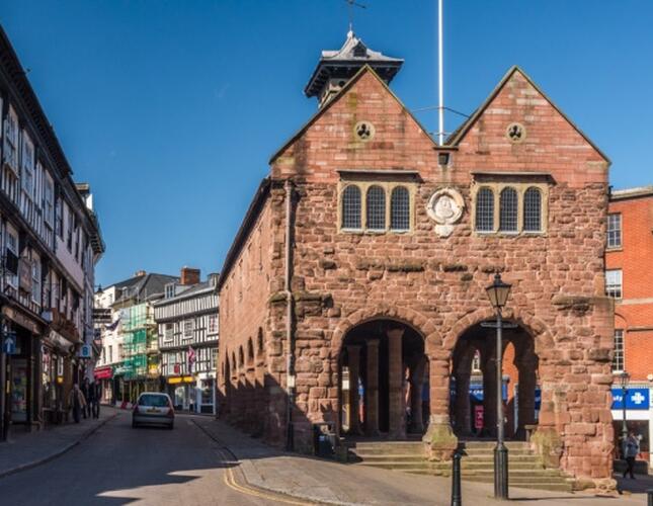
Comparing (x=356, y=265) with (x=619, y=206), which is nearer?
(x=356, y=265)

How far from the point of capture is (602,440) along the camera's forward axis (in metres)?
31.4

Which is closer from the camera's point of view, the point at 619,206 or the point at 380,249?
the point at 380,249

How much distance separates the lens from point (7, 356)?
32969mm

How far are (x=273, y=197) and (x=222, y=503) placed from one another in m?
14.4

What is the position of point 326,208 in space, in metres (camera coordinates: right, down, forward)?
(0.00, -1.30, 31.44)

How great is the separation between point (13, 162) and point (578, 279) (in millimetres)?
17756

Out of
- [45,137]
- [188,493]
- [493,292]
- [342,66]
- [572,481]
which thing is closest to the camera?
[188,493]

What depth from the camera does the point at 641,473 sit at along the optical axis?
1773 inches

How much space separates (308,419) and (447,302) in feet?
17.7

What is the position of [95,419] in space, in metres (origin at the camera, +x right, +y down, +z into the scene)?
(-11.51, 8.30, 53.03)

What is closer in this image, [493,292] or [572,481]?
[493,292]

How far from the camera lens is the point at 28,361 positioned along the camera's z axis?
36.3 m

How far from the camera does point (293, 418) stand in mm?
30328

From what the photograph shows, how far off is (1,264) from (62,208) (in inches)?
613

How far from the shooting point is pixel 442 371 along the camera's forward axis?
3123cm

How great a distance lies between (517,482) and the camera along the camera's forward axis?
29.6m

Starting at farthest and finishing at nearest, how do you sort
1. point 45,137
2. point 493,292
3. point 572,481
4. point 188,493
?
point 45,137 > point 572,481 > point 493,292 > point 188,493

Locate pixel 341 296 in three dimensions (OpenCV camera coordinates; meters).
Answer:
(0.45, 1.26, 31.19)

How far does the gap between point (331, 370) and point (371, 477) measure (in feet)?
19.0

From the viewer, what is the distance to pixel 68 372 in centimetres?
5053

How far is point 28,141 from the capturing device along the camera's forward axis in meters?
36.3

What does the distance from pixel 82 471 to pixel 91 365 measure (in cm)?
5226
